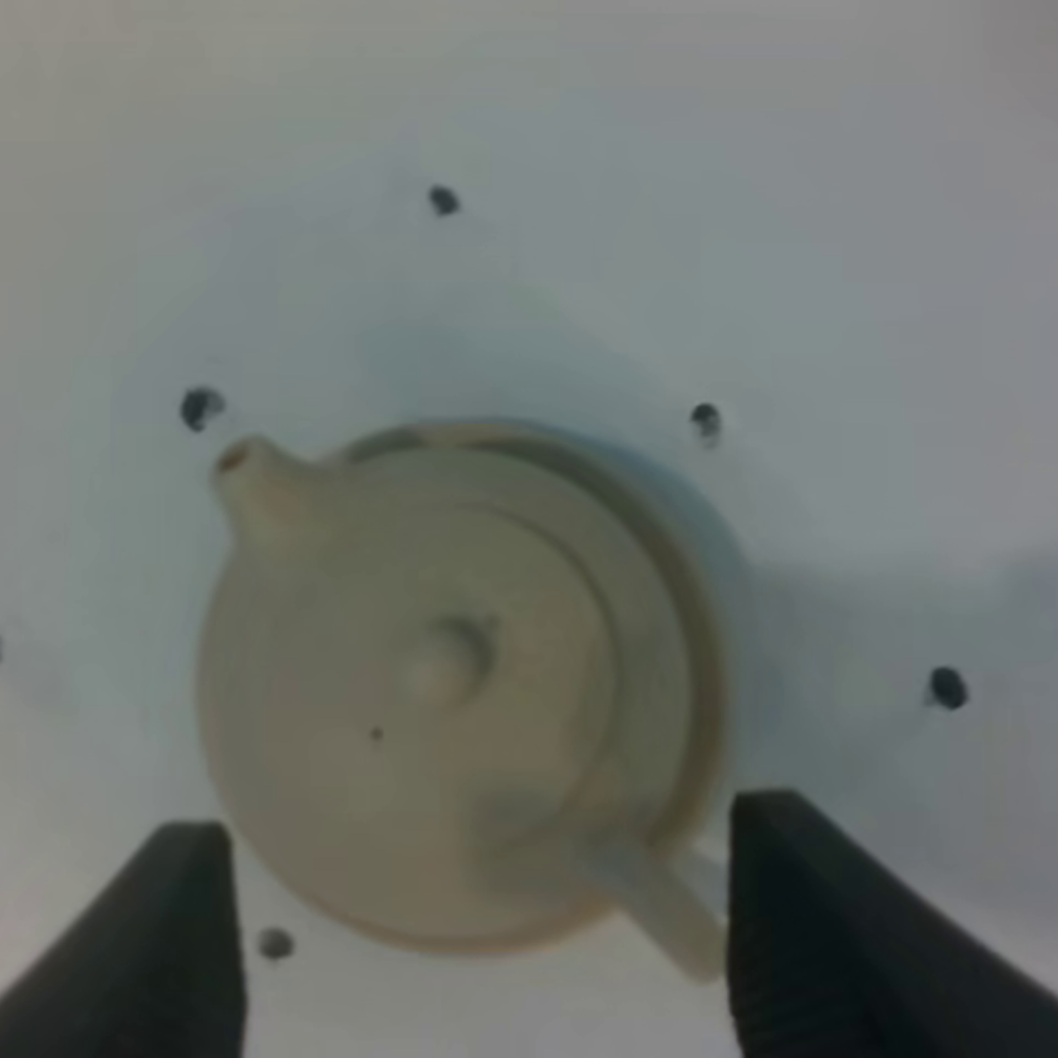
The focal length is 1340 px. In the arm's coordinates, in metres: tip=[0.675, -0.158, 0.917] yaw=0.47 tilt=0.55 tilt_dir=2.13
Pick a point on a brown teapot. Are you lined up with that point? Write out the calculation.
Brown teapot: pixel (441, 686)
Where the gripper would land: (452, 809)
Offset right in the image ≈ -0.002 m
Offset up in the image ≈ 0.019 m
Image right, in the arm's axes = (cos(yaw), sin(yaw)) = (cos(0.47), sin(0.47)) = (0.892, 0.453)
Image up, in the arm's axes = (-sin(yaw), cos(yaw)) = (-0.453, 0.892)
Move = offset right × image right + offset up × image up = -0.002 × (0.892, 0.453) + 0.019 × (-0.453, 0.892) = (-0.010, 0.016) m
Target = tip + move = (0.675, -0.158) + (-0.010, 0.016) = (0.665, -0.142) m
Distance to move = √((-0.010)² + 0.016²) = 0.019 m
Lined up (within 0.02 m)? 0.019 < 0.02, so yes
